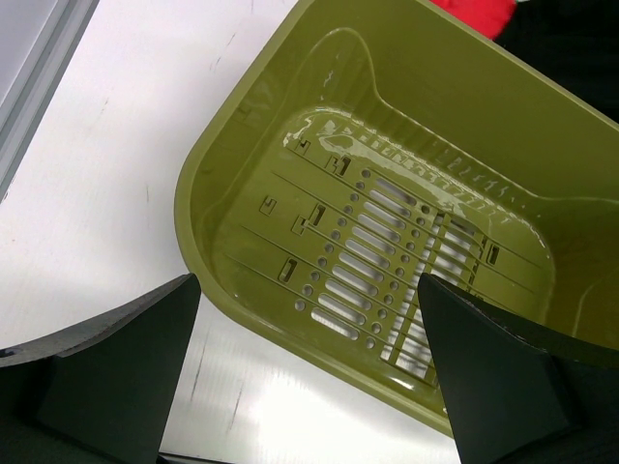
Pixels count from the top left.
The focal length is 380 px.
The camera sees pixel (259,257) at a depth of 36.1 cm.
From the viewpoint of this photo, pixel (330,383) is 36.6 cm away.
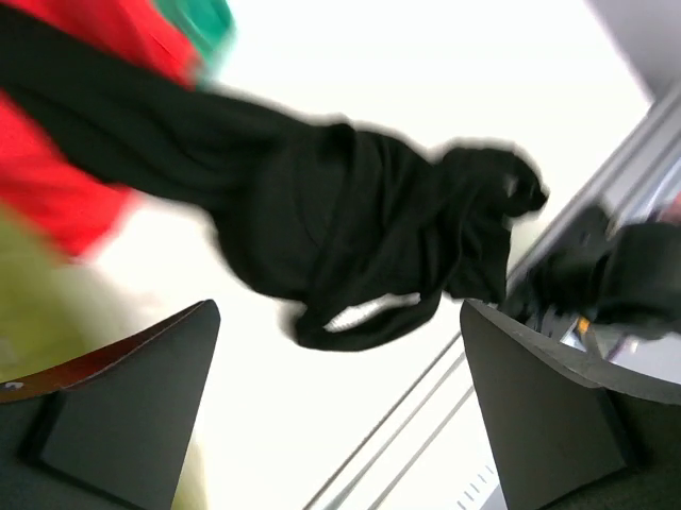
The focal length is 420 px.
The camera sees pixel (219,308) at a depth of 33.2 cm.
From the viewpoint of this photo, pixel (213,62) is 29.8 cm away.
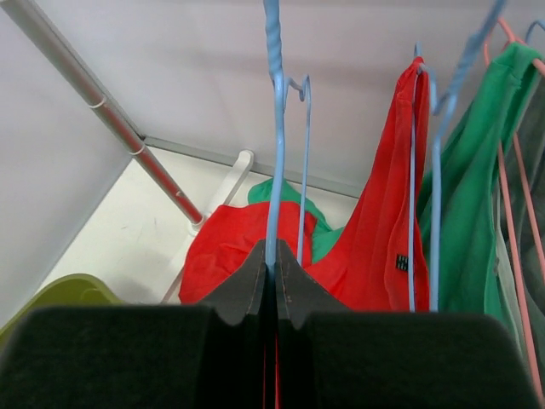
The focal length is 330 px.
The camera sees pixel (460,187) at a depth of 31.8 cm.
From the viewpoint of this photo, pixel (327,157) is 60.7 cm away.
